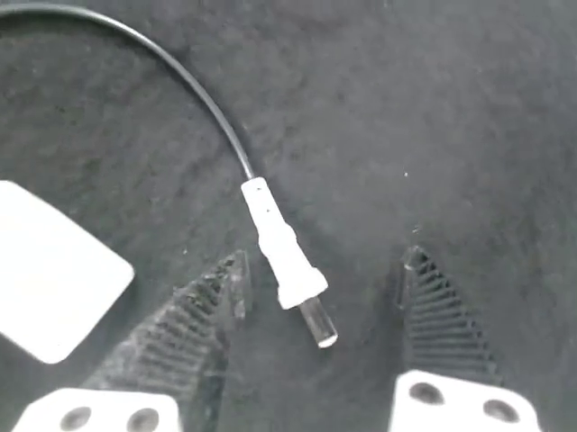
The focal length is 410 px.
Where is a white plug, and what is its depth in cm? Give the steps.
Position in the image: (301, 281)
Endpoints: (247, 181), (307, 299)
Apparent size = sqrt((307 - 247)^2 + (299 - 181)^2) = 132 px
Real size ≈ 4.1 cm
Distance from the camera = focal length * real size / apparent size = 410 * 4.1 / 132 = 12.7 cm
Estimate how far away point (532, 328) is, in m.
0.148
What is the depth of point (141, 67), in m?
0.122
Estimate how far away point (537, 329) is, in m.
0.149
